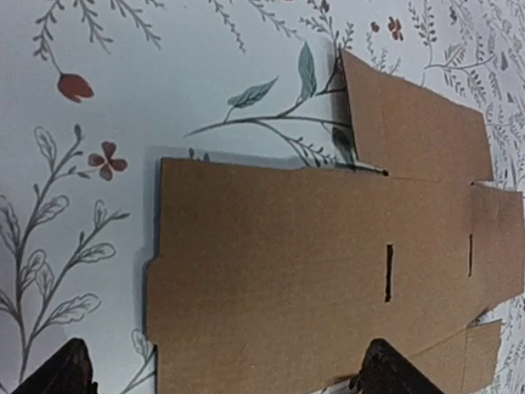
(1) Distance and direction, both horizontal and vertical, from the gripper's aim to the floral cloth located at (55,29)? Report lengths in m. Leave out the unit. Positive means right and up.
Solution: -0.057, 0.071
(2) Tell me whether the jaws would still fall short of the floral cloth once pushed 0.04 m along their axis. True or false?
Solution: true
